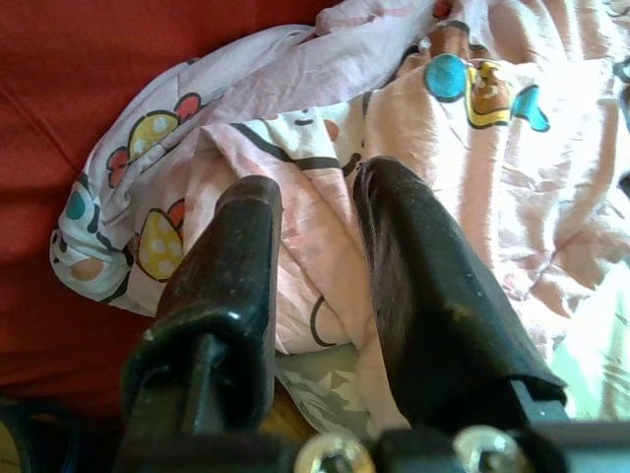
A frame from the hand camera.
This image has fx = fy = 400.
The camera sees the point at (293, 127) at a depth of 36.2 cm.
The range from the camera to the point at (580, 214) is 31.2 cm.
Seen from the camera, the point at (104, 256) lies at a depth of 41.2 cm.
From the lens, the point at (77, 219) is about 39.0 cm away.
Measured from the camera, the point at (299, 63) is 40.3 cm away.
